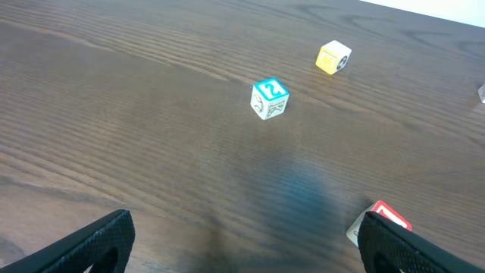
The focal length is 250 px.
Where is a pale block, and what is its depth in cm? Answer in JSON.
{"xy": [270, 95], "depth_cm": 25.8}
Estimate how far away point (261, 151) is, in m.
0.25
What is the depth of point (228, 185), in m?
0.23
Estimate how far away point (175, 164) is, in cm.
23.3
